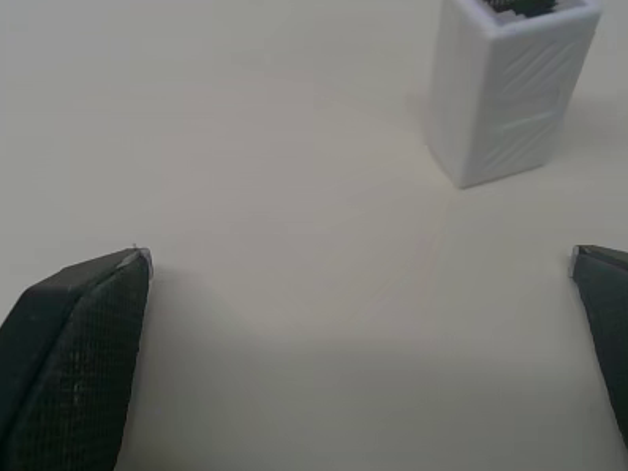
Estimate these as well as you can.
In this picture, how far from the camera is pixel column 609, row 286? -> Looks like 9.0cm.
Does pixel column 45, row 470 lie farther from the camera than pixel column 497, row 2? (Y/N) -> N
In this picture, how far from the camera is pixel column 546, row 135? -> 11.8cm.
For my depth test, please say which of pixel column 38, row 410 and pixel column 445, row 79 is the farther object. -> I think pixel column 445, row 79.
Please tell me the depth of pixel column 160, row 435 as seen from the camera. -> It's roughly 9.7cm from the lens.
